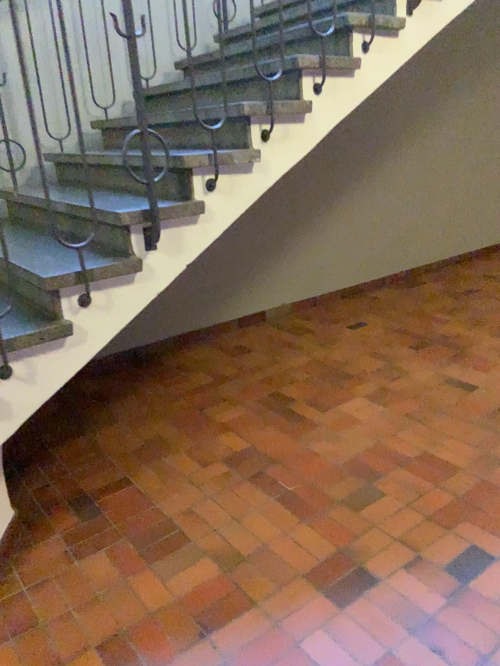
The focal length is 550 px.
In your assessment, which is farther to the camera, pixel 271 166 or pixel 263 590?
pixel 271 166

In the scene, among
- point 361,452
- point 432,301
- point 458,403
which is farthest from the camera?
point 432,301

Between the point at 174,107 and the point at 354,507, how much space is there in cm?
214

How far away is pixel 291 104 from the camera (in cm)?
232

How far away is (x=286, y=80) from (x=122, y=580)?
208 cm

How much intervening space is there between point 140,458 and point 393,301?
9.70 ft

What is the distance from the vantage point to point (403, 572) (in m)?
2.00

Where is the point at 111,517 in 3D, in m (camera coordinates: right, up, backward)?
(-0.58, -0.82, -2.37)

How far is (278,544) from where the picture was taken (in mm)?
2168

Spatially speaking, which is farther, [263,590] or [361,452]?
[361,452]

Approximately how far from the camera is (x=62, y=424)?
3146 millimetres

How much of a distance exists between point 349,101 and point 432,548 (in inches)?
75.1

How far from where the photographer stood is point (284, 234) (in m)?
4.69

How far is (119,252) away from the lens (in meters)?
2.10

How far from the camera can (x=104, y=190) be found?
2504mm

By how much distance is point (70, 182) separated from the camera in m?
2.73

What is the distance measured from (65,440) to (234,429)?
915 millimetres

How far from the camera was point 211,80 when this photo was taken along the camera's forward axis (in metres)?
2.77

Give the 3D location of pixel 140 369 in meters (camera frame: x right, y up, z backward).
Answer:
(-0.75, -0.30, -3.82)

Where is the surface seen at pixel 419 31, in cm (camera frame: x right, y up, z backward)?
(80, 138, -259)

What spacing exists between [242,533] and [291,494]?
1.06ft

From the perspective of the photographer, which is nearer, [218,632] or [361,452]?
[218,632]

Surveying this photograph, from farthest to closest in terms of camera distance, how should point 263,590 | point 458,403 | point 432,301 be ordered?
point 432,301 → point 458,403 → point 263,590
